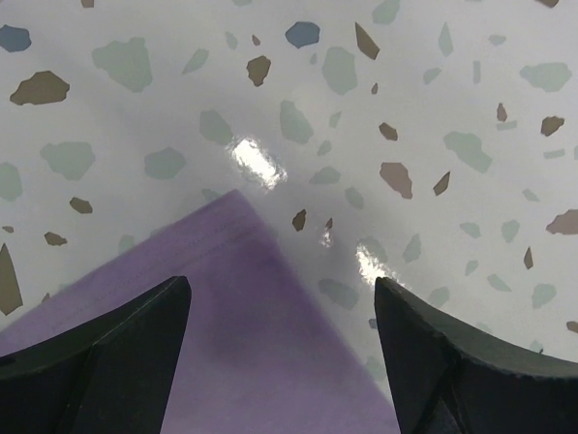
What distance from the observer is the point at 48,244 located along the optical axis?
0.588 ft

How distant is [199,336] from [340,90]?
0.134 m

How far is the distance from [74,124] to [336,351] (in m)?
0.163

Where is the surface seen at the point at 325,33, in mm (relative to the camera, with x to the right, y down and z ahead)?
(17, -85, 176)

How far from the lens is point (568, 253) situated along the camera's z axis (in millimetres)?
180

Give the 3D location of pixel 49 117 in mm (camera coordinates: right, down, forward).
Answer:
(-110, -46, 177)

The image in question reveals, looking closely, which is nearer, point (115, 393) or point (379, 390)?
point (115, 393)

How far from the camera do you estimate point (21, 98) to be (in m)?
0.177

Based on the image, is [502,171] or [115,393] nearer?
[115,393]

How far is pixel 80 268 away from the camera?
0.589ft

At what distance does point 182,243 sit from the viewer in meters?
0.179

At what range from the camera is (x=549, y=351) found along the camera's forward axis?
0.596 ft

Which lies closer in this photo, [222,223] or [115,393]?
[115,393]

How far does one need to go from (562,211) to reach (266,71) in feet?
0.520

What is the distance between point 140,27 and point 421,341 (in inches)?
6.95

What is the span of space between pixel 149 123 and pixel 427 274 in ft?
0.492

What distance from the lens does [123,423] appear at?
9.3 cm

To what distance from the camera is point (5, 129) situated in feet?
0.581

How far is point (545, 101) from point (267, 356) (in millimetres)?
183

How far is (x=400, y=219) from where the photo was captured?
17.9cm

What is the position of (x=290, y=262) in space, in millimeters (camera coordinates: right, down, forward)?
(1, 21, 180)
